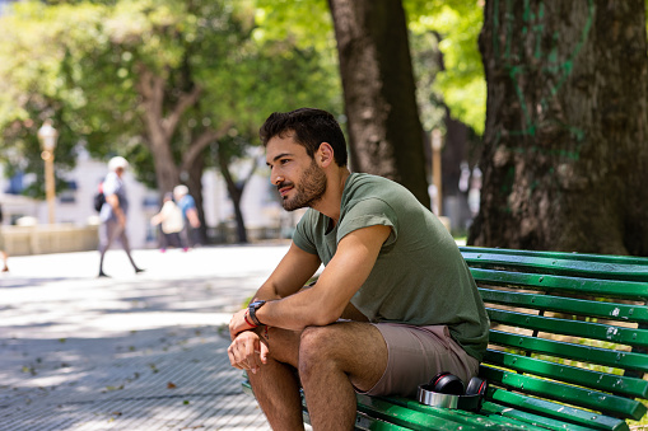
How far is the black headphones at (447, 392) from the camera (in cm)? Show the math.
Opposite edges: (418, 387), (484, 396)
Physical size ≈ 22.3 cm
Size in pixels = √((484 − 418)² + (396 − 387)²) = 67 px
Focal length ≈ 850 px
Distance = focal length × physical size / size in pixels = 850 × 22.3 / 67 = 282.9 cm
